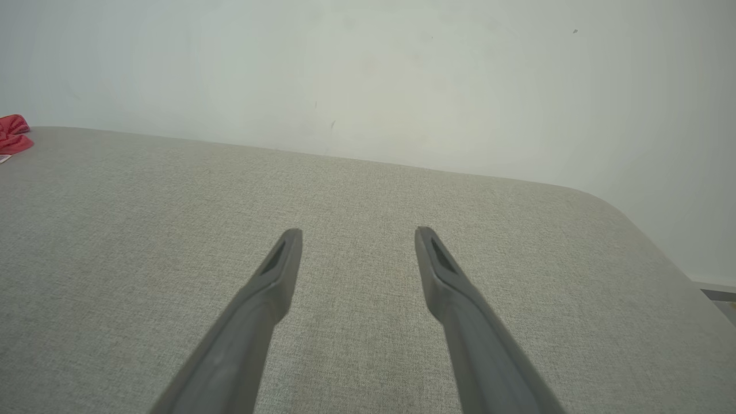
### Which one is more distant from the lens: the point at (585, 130) or the point at (68, 388)? Return JSON.
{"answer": "point at (585, 130)"}

### What's the depth to the point at (576, 305) (centimeters)? Return JSON.
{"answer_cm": 23.5}

### How do the point at (479, 56) and the point at (120, 217) compare, which is closer to the camera? Return JSON.
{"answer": "point at (120, 217)"}

### distance camera the point at (64, 80)
(Unit: centimeters) Return JSON.
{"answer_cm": 56.4}

### Measure how far the point at (576, 305) and the point at (591, 375) are from each other. (Unit: centimeters) Return JSON.
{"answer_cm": 6.4}

### Camera distance of the point at (591, 375) (centimeters)? Return JSON.
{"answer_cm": 18.8}

